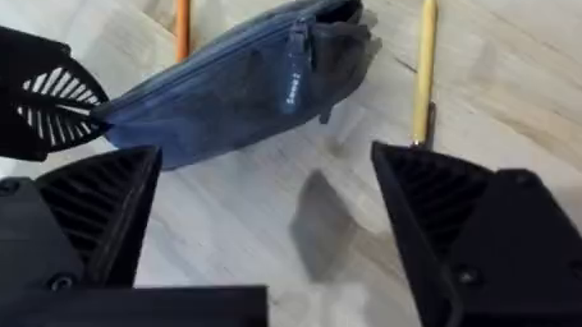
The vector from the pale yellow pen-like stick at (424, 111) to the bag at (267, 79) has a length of 118mm.
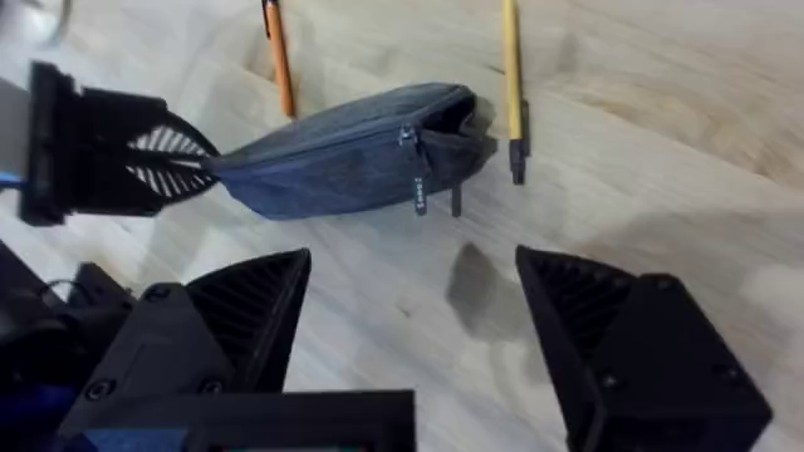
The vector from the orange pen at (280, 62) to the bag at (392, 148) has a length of 199mm.
